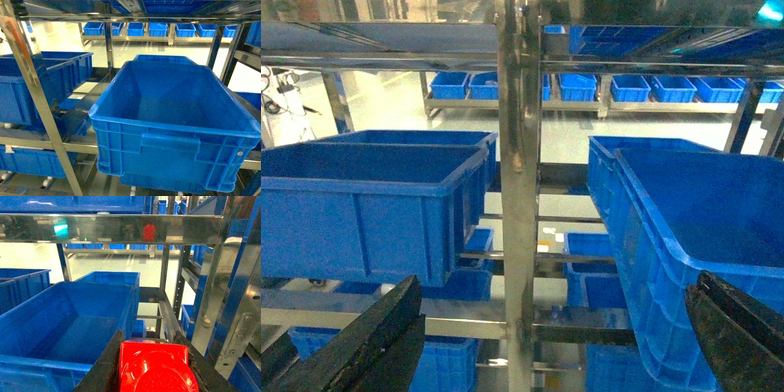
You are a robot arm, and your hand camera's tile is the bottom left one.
(1) Camera distance of point column 173, row 345? [meters] Return JSON.
Solution: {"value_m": 0.074}
(2) Report the point-to-point distance between point column 135, row 304 and point column 73, row 315. [meters] Return JSON.
Solution: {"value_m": 0.289}
(3) Which has the larger depth value, point column 200, row 237 or point column 73, row 315? Return JSON.
Solution: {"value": "point column 73, row 315"}
(4) Who's closer to the camera, point column 135, row 304 or point column 8, row 346? Return JSON.
Solution: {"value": "point column 8, row 346"}
(5) Could you estimate how far point column 231, row 336 is from the camera? [meters] Return JSON.
Solution: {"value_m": 0.367}
(6) What depth would a depth sensor at the camera report for point column 26, row 380? [meters] Return JSON.
Solution: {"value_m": 0.291}
(7) Tell me how far it is between point column 8, row 346 and point column 173, row 345. [meters] Return JSON.
Solution: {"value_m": 0.514}
